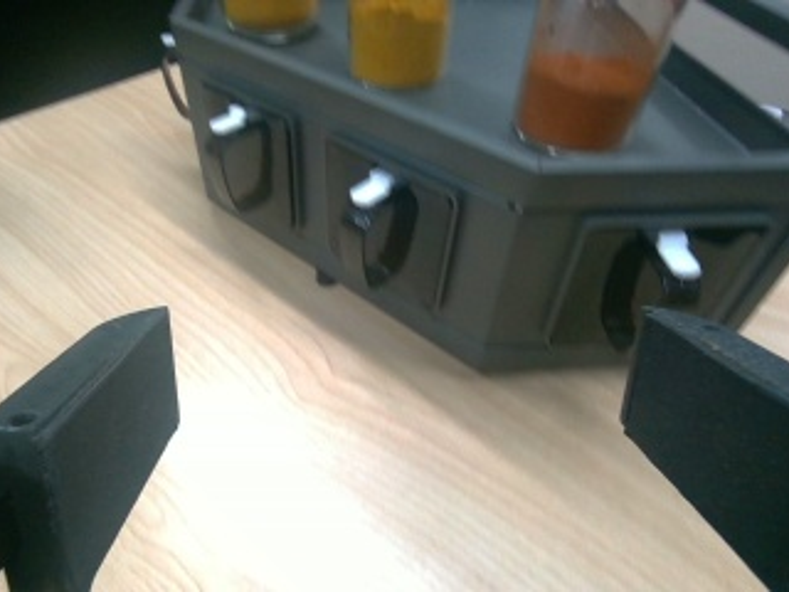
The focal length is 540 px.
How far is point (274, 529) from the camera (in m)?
0.256
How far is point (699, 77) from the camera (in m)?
0.292
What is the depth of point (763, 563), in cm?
7.1
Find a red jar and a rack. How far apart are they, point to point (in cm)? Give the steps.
Red jar: pixel (588, 75), depth ≈ 23.0 cm
Rack: pixel (523, 186), depth ≈ 22.2 cm
Difference in the image plane ≈ 5.8 cm
Depth difference = 23.0 - 22.2 = 0.8 cm
Distance = sqrt(difference in the image plane^2 + depth difference^2) = sqrt(5.8^2 + 0.8^2) = 5.9 cm
